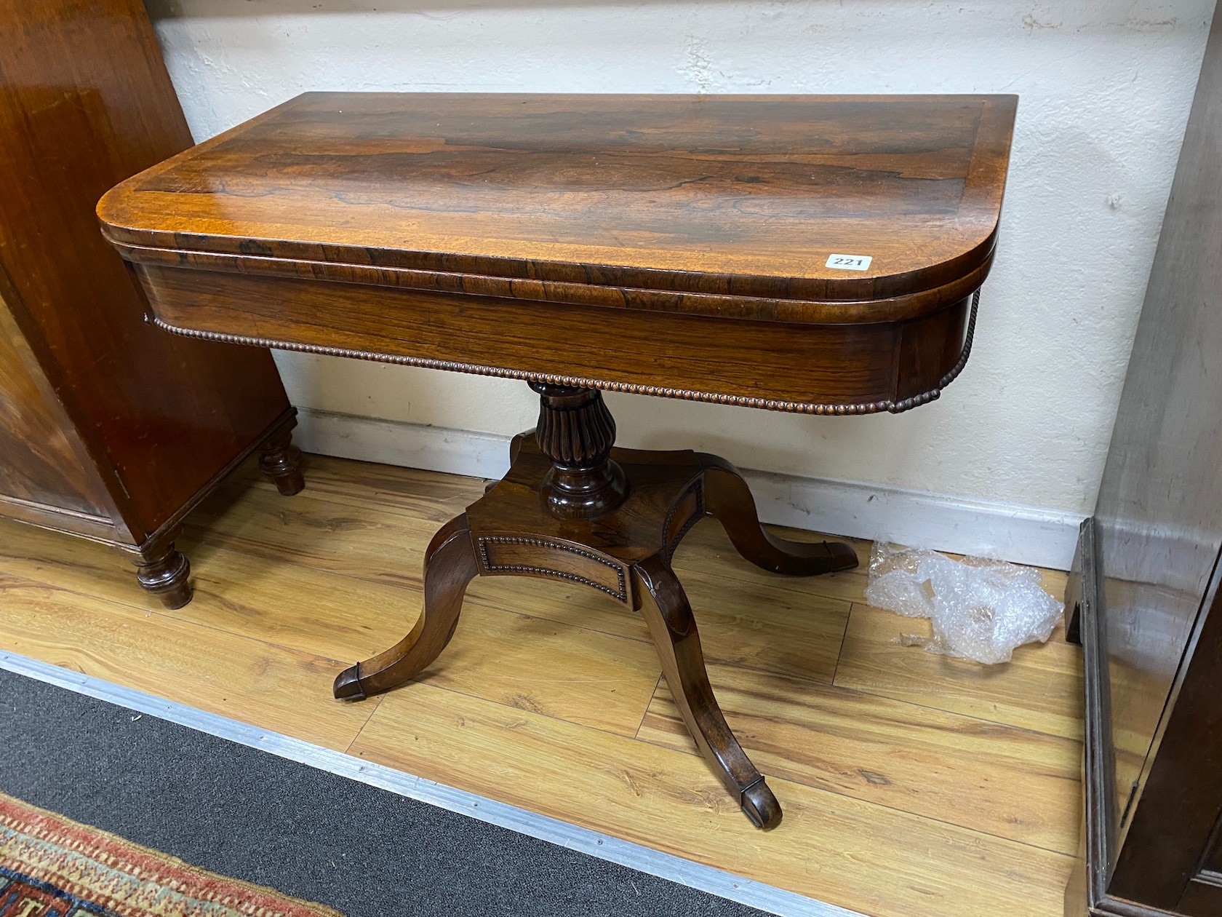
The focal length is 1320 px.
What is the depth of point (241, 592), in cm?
208.3
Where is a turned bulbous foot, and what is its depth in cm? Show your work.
Location: (165, 573)
Edges: (149, 548), (183, 604)
Size in pixels = √((183 − 149)² + (604 − 548)²) = 66 px
Actual size ≈ 10.1 cm
Depth = focal length × actual size / size in pixels = 1320 × 10.1 / 66 = 202.0 cm
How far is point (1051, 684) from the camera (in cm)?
177.7
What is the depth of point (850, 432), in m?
1.935
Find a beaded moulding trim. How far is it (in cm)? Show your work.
Location: (599, 381)
Edges: (153, 320), (941, 394)
Size in pixels = √((941 − 153)² + (394 − 320)²) = 791 px
Actual size ≈ 75.1 cm
Depth = focal length × actual size / size in pixels = 1320 × 75.1 / 791 = 125.3 cm
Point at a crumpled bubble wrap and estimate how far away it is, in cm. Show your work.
Location: (963, 602)
Edges: (870, 575), (1053, 626)
Size in pixels = √((1053 − 870)² + (626 − 575)²) = 190 px
Actual size ≈ 27.0 cm
Depth = focal length × actual size / size in pixels = 1320 × 27.0 / 190 = 187.6 cm
